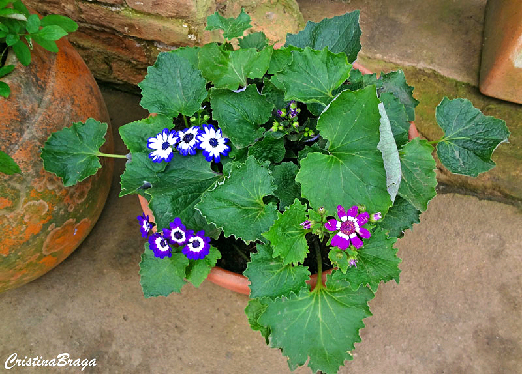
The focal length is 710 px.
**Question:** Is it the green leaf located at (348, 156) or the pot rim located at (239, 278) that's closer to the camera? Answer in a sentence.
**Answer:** That's the green leaf.

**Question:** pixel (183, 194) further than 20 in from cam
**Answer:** yes

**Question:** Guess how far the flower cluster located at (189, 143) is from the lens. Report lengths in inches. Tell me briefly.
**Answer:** Approximately 29.6 in.

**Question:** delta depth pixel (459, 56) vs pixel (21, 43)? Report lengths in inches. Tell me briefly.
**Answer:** 11.6 in more distance.

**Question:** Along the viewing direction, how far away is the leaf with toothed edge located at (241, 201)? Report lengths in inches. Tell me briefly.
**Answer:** About 28.3 in.

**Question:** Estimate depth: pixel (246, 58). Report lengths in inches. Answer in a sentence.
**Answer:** It's roughly 29.1 in from the lens.

